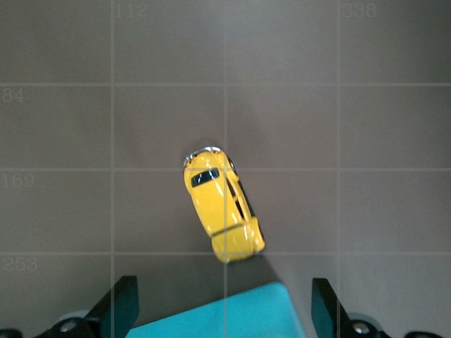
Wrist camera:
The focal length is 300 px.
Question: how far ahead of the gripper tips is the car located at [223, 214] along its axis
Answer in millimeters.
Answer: Roughly 93 mm.

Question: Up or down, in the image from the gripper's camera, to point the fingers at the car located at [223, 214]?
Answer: The gripper should go up.

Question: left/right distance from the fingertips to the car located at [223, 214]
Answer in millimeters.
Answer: Around 9 mm to the left.

